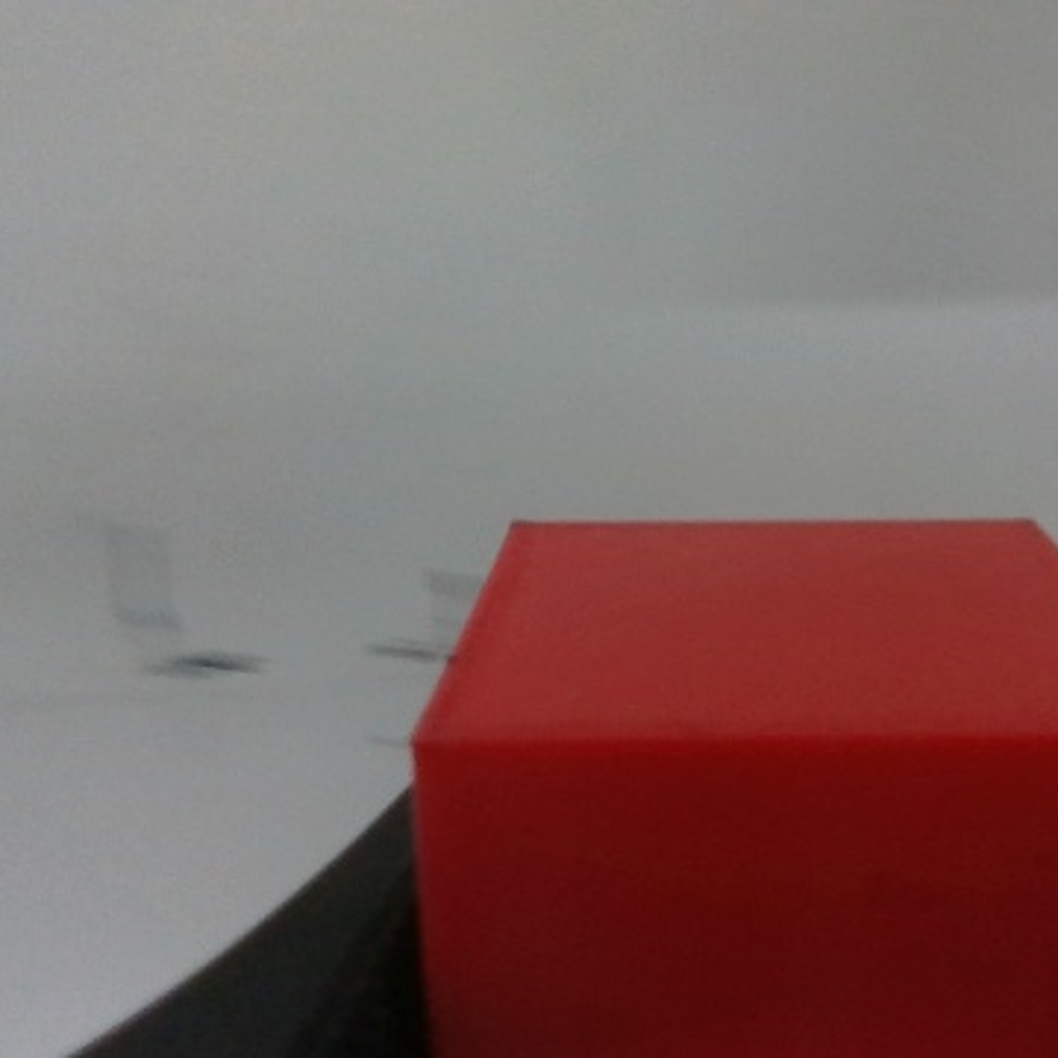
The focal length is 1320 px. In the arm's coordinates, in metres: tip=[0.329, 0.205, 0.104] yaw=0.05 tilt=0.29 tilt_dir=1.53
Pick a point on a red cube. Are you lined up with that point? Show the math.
Red cube: at (824, 777)
Going straight down, the gripper lands at: (770, 894)
Offset right in the image ≈ 0.000 m
Offset up in the image ≈ 0.019 m
Image right, in the arm's axes = (cos(yaw), sin(yaw)) = (cos(0.05), sin(0.05)) = (0.999, 0.050)
Image up, in the arm's axes = (-sin(yaw), cos(yaw)) = (-0.050, 0.999)
Move = offset right × image right + offset up × image up = 0.000 × (0.999, 0.050) + 0.019 × (-0.050, 0.999) = (-0.001, 0.019) m
New position = tip + move = (0.329, 0.205) + (-0.001, 0.019) = (0.328, 0.224) m
Distance to move = √((-0.001)² + 0.019²) = 0.019 m
Lined up (within 0.02 m)? 0.019 < 0.02, so yes
